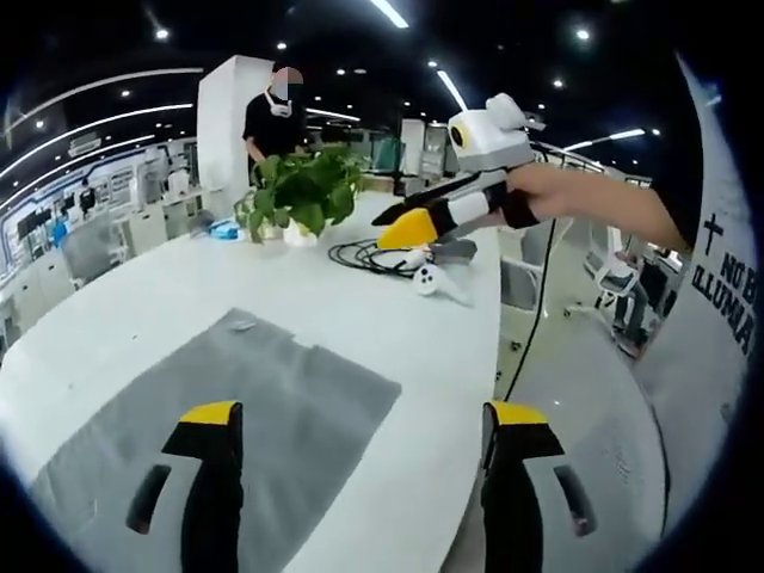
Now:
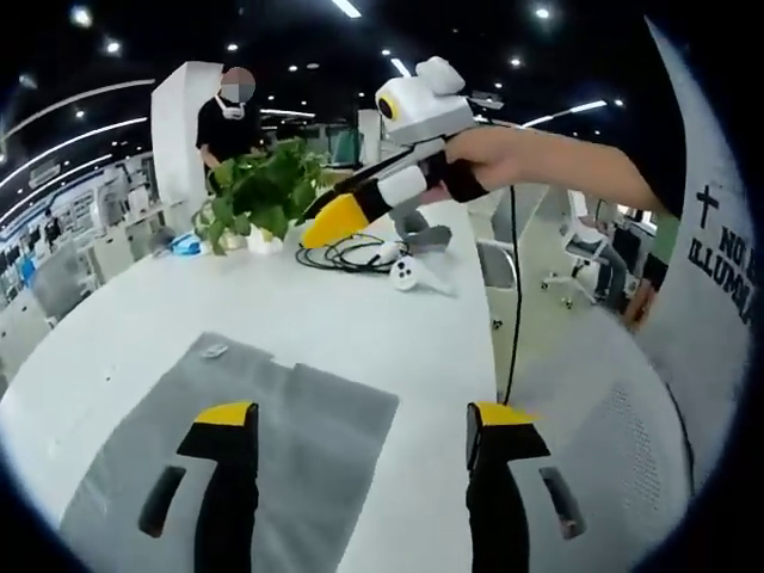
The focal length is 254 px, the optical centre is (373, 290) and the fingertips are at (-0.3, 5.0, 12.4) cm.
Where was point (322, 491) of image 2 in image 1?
[319, 457]
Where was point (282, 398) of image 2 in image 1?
[297, 372]
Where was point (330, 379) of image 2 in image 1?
[342, 362]
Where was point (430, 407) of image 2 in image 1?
[431, 400]
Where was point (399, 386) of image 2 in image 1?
[404, 378]
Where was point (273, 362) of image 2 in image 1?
[294, 341]
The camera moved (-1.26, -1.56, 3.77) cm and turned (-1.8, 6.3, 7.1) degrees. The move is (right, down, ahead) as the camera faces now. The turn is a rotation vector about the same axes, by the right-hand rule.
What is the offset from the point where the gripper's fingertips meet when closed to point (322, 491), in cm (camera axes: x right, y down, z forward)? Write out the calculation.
In image 1: (319, 457)
Lens distortion: too large to triangulate
Estimated depth ~ 18.5 cm
Right of the camera ~ -4.9 cm
Down from the camera ~ 19.4 cm
Offset = (right, down, depth) - fingertips = (-4.9, 19.4, 18.5) - (-0.3, 5.0, 12.4) = (-4.6, 14.4, 6.1) cm
Between the fingers? no
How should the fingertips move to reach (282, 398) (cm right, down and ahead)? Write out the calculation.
In image 1: (297, 372)
Lens distortion: too large to triangulate
Estimated depth ~ 28.1 cm
Right of the camera ~ -11.3 cm
Down from the camera ~ 13.4 cm
Offset = (right, down, depth) - fingertips = (-11.3, 13.4, 28.1) - (-0.3, 5.0, 12.4) = (-11.0, 8.4, 15.7) cm
Between the fingers? no
